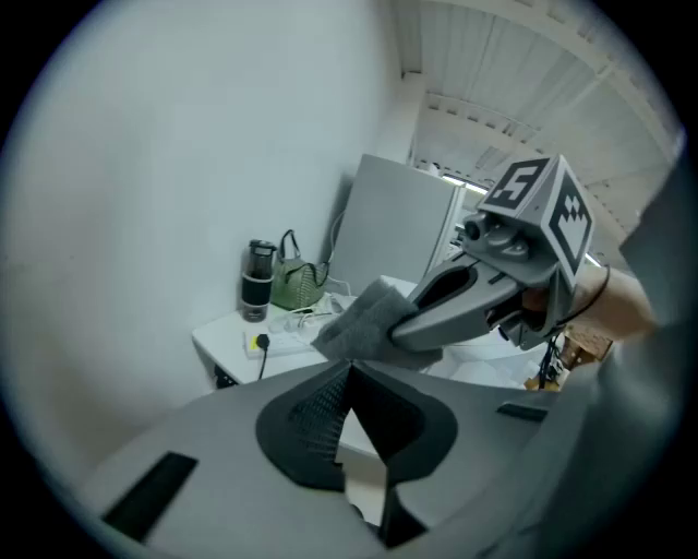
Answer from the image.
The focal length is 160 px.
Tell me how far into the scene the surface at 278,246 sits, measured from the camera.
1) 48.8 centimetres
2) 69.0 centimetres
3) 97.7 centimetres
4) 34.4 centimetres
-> 2) 69.0 centimetres
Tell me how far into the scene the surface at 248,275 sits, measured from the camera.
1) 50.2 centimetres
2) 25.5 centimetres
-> 1) 50.2 centimetres
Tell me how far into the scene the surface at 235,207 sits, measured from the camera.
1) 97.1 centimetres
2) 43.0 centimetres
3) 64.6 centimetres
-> 2) 43.0 centimetres
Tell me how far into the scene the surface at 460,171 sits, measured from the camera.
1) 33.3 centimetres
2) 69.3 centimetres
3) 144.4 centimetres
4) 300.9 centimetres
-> 4) 300.9 centimetres
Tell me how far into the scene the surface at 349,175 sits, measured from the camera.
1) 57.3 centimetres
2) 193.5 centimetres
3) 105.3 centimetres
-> 3) 105.3 centimetres
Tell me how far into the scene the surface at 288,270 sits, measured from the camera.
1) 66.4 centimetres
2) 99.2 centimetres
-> 1) 66.4 centimetres
